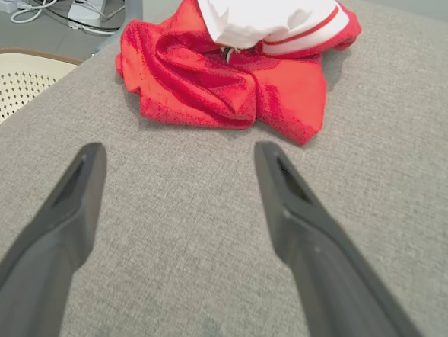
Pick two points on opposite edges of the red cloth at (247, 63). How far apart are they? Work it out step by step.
Physical size ≈ 13.4 cm
Edges: (121, 43), (322, 75)
Size in pixels = sqrt((322 - 121)^2 + (75 - 43)^2) = 204 px
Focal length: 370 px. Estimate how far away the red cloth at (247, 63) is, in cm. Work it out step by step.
Distance = focal length * physical size / size in pixels = 370 * 13.4 / 204 = 24.3 cm
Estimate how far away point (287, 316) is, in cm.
15.9
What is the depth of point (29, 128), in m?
0.250
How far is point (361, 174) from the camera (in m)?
0.214
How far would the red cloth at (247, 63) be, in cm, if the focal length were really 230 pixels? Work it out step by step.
Distance = focal length * physical size / size in pixels = 230 * 13.4 / 204 = 15.1 cm
